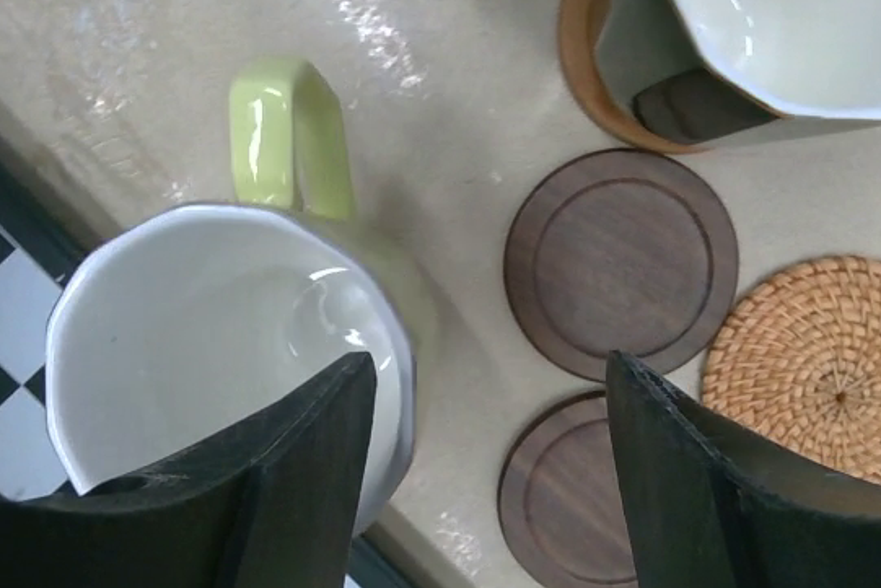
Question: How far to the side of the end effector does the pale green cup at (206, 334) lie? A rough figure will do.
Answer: 8 cm left.

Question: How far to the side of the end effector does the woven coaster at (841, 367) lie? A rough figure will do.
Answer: 14 cm right.

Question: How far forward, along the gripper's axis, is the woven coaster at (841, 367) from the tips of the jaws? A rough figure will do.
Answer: 5 cm.

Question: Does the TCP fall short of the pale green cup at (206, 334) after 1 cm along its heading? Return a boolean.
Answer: True

